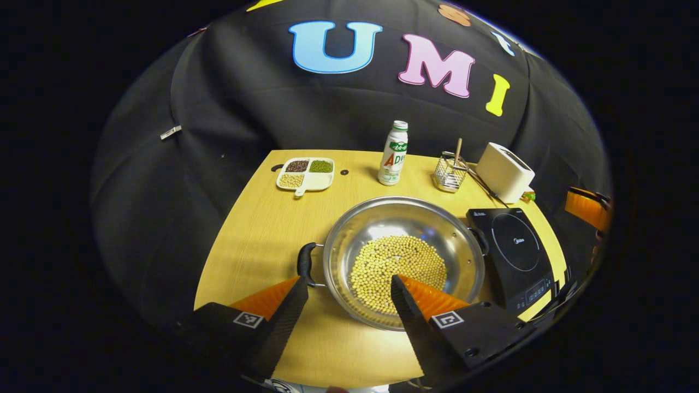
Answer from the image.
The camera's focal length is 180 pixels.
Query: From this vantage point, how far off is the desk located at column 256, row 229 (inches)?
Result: 13.8 inches.
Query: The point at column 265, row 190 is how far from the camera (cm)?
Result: 45.1 centimeters.
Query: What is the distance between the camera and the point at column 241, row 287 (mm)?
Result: 241 millimeters.
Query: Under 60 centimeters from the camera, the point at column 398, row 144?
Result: Yep.
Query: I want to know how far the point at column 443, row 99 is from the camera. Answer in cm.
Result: 53.7 centimeters.
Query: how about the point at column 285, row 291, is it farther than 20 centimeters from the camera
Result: Nope.
